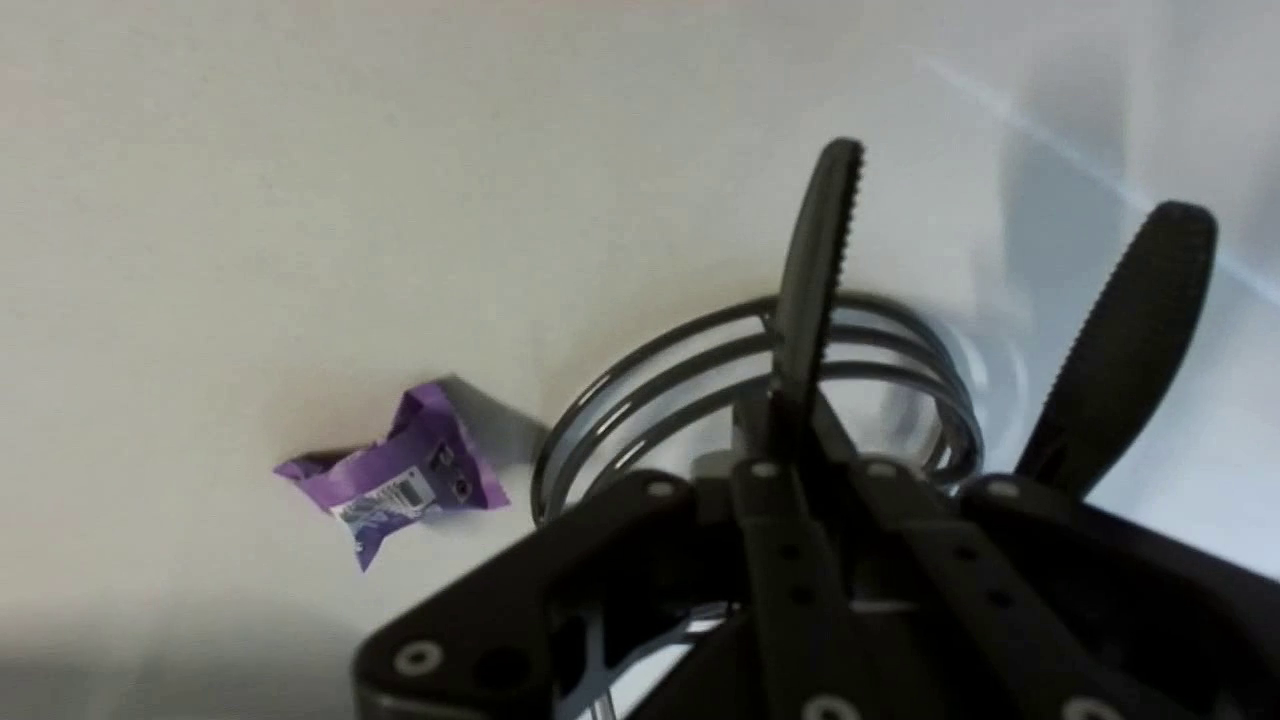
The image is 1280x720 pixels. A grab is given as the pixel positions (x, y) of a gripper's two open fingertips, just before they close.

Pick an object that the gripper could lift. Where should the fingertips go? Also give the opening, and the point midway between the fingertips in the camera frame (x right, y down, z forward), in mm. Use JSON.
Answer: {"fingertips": [[330, 409], [445, 517]], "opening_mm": 64, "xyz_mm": [-81, 34, 237]}

